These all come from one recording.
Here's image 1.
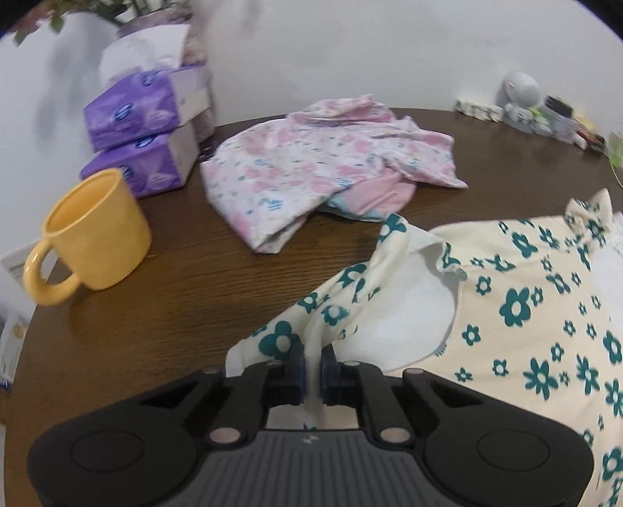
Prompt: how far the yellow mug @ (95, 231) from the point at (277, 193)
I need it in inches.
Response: 6.2

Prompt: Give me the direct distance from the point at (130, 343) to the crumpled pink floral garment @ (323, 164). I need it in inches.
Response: 8.9

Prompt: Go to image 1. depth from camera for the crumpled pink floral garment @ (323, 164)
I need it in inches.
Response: 10.0

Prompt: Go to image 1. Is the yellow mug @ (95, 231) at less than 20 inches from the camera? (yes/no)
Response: Yes

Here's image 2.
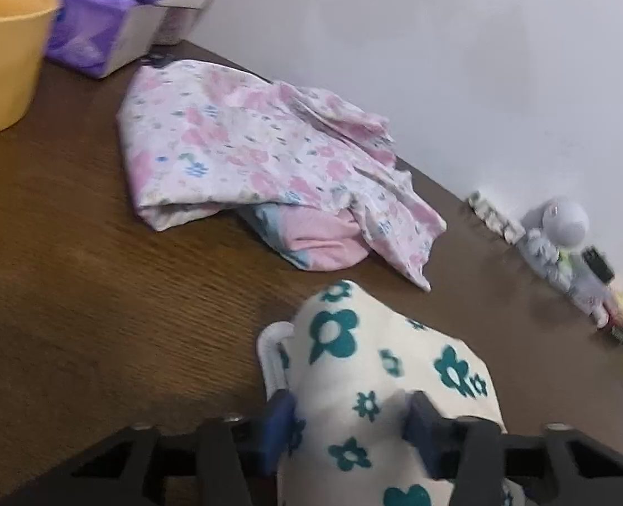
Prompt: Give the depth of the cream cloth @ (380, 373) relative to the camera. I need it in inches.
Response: 6.1

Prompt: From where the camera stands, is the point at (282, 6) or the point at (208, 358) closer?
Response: point at (208, 358)

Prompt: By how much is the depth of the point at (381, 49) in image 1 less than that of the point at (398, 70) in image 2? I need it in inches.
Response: 5.2

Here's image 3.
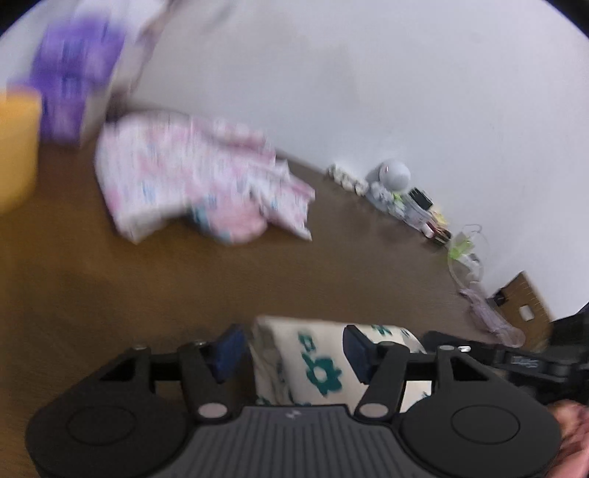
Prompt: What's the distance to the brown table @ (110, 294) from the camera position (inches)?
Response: 6.4

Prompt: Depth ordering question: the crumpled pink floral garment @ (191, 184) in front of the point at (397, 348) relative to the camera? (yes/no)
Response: No

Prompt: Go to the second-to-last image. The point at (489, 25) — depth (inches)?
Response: 18.4

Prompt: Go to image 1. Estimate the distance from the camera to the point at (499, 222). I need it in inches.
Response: 9.3

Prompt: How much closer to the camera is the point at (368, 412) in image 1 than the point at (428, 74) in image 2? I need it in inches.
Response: 17.6

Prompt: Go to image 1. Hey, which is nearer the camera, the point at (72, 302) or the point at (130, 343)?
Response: point at (130, 343)

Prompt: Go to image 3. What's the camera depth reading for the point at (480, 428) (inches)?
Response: 1.7

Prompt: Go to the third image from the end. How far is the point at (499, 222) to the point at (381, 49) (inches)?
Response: 15.7

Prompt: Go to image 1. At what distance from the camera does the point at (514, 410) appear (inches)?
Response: 2.4

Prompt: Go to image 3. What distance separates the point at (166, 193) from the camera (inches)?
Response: 8.1

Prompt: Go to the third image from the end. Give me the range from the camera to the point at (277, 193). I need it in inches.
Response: 8.6

